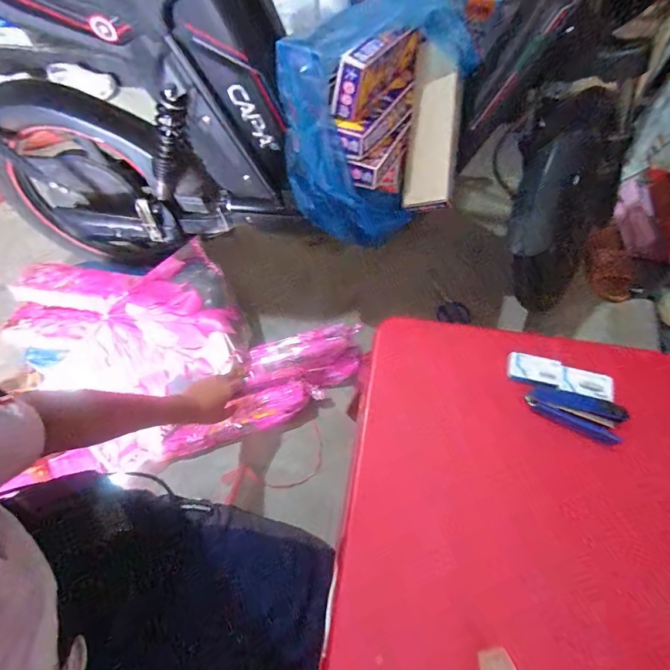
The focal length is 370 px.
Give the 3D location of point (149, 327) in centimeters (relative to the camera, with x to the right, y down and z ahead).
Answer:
(-38.9, -1.7, 77.3)

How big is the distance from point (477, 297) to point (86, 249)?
1.100m

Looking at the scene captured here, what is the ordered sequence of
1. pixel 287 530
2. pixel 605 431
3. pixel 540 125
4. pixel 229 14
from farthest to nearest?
pixel 540 125 → pixel 229 14 → pixel 287 530 → pixel 605 431

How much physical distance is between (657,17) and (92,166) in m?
1.594

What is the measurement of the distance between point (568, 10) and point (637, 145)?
866mm

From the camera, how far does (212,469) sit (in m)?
0.855

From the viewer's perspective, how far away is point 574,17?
562mm

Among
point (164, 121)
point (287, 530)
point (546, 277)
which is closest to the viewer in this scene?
point (287, 530)

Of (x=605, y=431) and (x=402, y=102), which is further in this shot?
(x=402, y=102)

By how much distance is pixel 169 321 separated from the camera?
0.778 meters

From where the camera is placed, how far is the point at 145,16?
0.537 m

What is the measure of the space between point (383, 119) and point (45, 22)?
1.758 feet

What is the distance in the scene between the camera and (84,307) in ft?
2.674

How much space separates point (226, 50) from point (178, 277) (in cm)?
42.7

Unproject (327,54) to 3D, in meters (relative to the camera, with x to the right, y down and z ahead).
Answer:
(-0.012, -0.424, 0.558)

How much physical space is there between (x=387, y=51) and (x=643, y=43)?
414 millimetres

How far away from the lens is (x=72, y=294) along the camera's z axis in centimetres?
80.1

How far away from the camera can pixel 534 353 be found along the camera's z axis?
0.421 meters

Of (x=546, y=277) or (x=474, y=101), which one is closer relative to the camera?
(x=474, y=101)

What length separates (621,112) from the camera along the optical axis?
0.678 m

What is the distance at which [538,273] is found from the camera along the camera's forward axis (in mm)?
946

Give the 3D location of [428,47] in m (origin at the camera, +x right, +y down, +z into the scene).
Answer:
(0.180, -0.555, 0.711)
